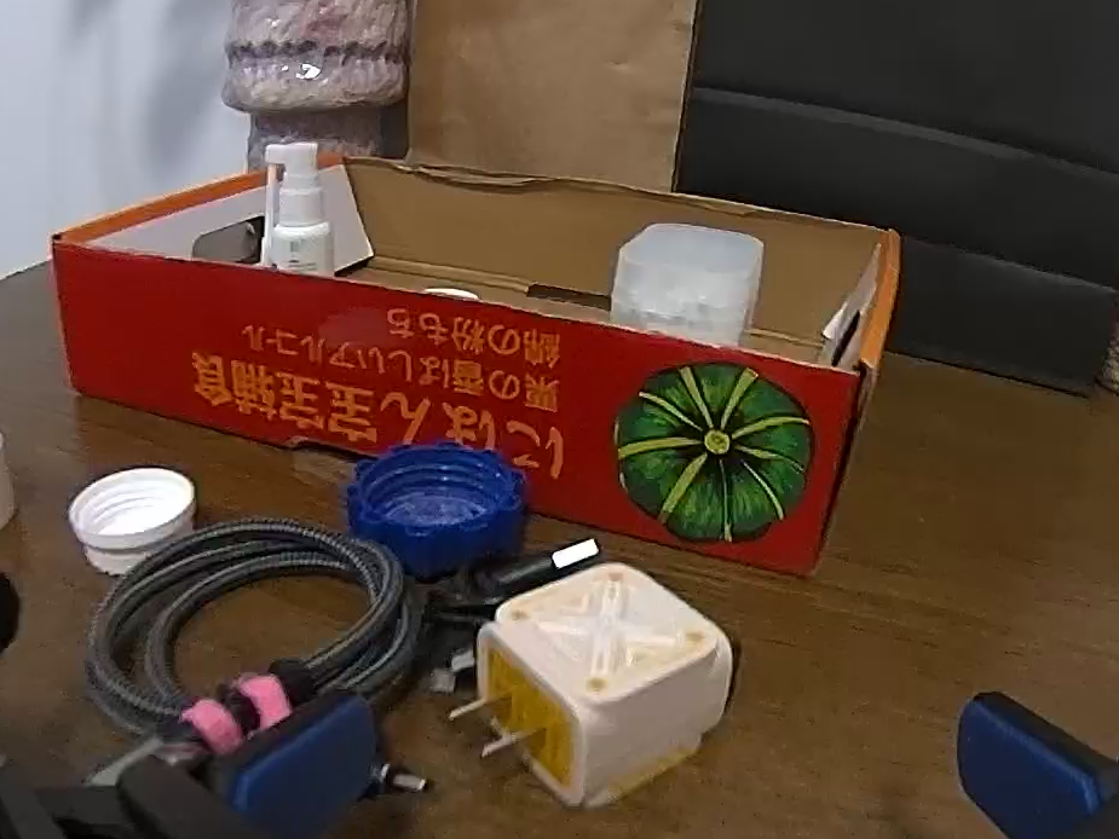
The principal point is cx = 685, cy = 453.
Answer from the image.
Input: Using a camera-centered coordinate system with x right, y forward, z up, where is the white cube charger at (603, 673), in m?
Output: [-0.014, 0.183, -0.039]
